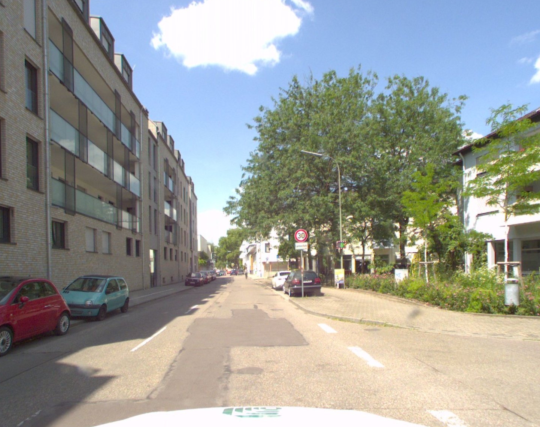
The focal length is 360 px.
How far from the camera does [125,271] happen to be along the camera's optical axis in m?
23.1

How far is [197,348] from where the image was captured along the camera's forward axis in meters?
6.71

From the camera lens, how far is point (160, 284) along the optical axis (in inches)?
1270

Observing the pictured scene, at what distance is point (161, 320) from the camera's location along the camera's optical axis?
11.0 meters

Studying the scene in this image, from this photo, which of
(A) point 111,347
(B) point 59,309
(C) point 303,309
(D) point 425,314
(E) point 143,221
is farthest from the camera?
(E) point 143,221

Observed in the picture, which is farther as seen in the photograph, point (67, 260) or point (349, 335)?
point (67, 260)

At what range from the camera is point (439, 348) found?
22.0ft

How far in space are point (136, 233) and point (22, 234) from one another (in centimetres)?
1319

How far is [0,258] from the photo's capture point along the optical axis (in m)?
11.2

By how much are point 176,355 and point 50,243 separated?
35.6ft

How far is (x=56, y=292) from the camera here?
875 cm

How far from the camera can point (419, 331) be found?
28.2ft

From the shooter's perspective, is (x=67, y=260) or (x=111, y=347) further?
(x=67, y=260)

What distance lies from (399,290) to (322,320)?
24.0ft

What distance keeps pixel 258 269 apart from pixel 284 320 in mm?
59647

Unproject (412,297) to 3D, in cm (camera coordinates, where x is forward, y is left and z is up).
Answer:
(1494, -576, -344)

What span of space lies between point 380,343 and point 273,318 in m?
4.41

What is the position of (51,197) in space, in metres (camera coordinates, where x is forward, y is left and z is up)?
(14.76, 9.12, 0.64)

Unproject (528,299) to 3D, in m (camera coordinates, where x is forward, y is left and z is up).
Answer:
(9.94, -6.88, -2.31)

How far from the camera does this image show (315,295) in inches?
700

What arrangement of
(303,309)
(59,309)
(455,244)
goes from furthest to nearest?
(455,244)
(303,309)
(59,309)

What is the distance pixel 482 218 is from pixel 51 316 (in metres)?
27.6

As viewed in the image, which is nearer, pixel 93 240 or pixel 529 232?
pixel 93 240
